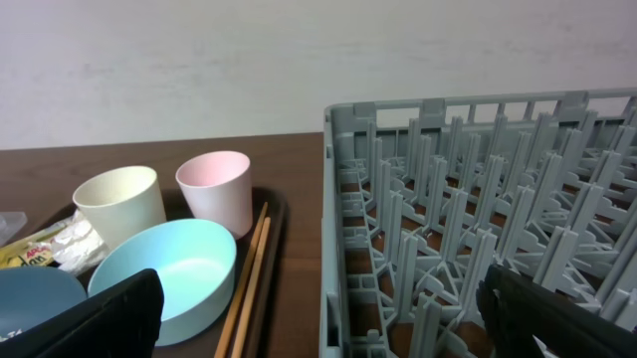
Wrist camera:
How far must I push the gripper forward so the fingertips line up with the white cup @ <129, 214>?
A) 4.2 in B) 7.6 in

B

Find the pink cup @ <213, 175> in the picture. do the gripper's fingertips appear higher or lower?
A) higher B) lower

B

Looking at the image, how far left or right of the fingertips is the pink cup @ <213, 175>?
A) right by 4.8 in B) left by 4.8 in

B

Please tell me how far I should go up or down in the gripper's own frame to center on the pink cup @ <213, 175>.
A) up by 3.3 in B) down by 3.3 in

B

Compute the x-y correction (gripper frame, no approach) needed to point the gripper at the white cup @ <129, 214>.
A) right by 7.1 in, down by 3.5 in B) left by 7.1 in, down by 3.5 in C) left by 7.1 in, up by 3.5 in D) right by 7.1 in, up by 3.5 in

B

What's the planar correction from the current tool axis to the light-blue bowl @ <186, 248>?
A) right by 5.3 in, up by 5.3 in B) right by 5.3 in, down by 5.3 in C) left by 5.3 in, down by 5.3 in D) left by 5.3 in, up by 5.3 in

C

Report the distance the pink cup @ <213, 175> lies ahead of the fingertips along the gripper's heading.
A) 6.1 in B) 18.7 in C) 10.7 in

C

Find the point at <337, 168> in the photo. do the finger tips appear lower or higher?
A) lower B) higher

A

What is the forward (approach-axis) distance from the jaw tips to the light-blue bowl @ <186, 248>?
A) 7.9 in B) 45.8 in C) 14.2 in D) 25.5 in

A

